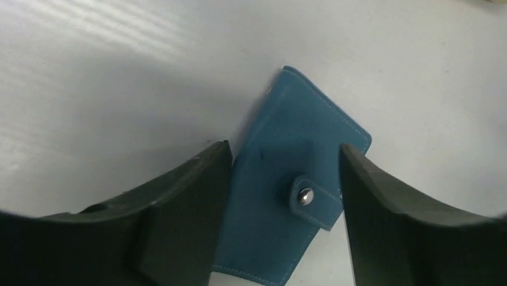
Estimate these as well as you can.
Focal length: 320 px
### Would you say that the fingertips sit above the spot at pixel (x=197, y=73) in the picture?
no

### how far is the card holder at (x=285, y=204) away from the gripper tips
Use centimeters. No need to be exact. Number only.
5

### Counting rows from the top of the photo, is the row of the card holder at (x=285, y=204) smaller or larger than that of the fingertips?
larger

